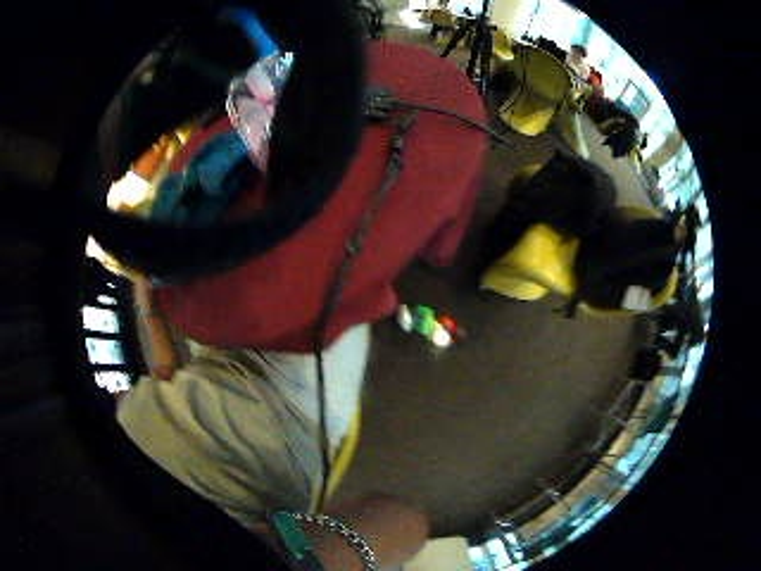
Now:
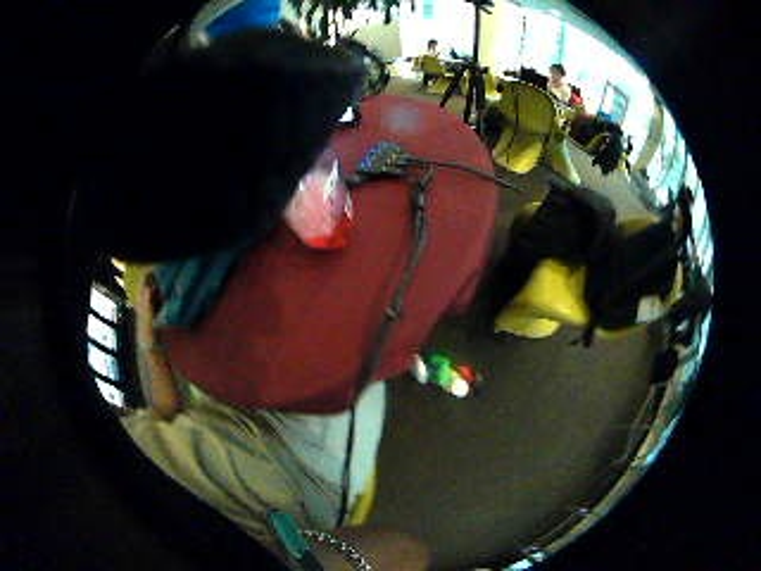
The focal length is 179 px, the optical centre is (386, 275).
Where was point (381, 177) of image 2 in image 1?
[364, 119]
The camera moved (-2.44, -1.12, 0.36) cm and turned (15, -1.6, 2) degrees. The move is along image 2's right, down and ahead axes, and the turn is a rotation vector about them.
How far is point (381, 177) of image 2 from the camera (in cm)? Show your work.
In image 1: (364, 119)
Lens distortion: too large to triangulate
Depth ~ 23.6 cm
